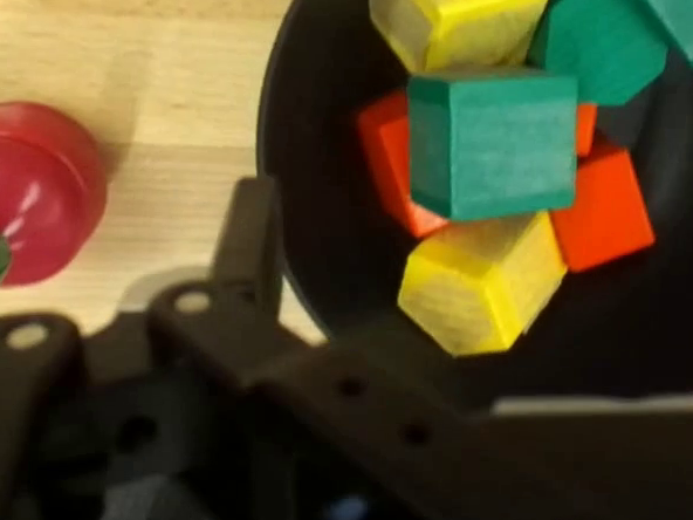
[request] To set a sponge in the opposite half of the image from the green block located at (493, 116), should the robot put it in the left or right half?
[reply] left
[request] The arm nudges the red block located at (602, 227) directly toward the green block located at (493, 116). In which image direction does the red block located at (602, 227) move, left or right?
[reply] left
